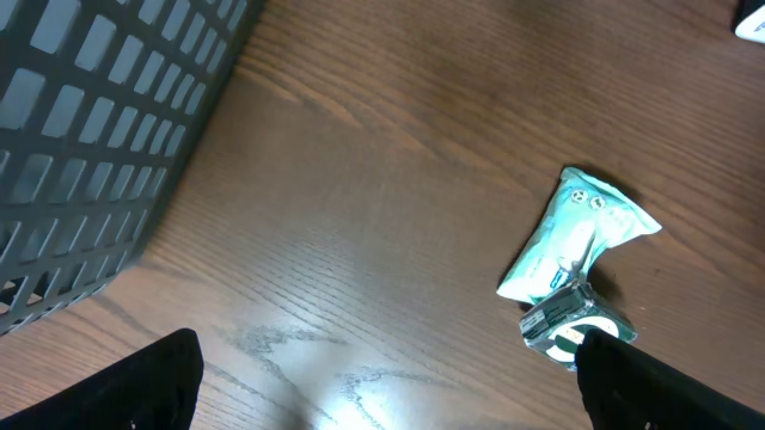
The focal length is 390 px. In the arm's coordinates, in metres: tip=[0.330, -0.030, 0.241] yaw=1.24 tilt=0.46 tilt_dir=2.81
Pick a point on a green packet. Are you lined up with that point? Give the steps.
Green packet: pixel (575, 311)
Spot straight below the gripper: (383, 256)
Gap right in the picture ≈ 0.144 m
Gap up in the picture ≈ -0.035 m
Picture right, in the arm's axes = (cos(yaw), sin(yaw)) = (cos(1.24), sin(1.24)) = (0.325, 0.946)
Picture up, in the arm's axes = (-sin(yaw), cos(yaw)) = (-0.946, 0.325)
Move = gap right × picture right + gap up × picture up = 0.144 × (0.325, 0.946) + (-0.035) × (-0.946, 0.325) = (0.080, 0.125) m
New position = tip + move = (0.330, -0.030) + (0.080, 0.125) = (0.410, 0.095) m
Distance to move = √(0.080² + 0.125²) = 0.148 m
Lined up (within 0.02 m)? 0.148 ≥ 0.02, so no
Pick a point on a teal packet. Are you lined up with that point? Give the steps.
Teal packet: pixel (593, 220)
Spot straight below the gripper: (383, 256)
Gap right in the picture ≈ 0.168 m
Gap up in the picture ≈ 0.033 m
Picture right, in the arm's axes = (cos(yaw), sin(yaw)) = (cos(1.24), sin(1.24)) = (0.325, 0.946)
Picture up, in the arm's axes = (-sin(yaw), cos(yaw)) = (-0.946, 0.325)
Move = gap right × picture right + gap up × picture up = 0.168 × (0.325, 0.946) + 0.033 × (-0.946, 0.325) = (0.023, 0.170) m
New position = tip + move = (0.330, -0.030) + (0.023, 0.170) = (0.353, 0.140) m
Distance to move = √(0.023² + 0.170²) = 0.172 m
Lined up (within 0.02 m)? 0.172 ≥ 0.02, so no
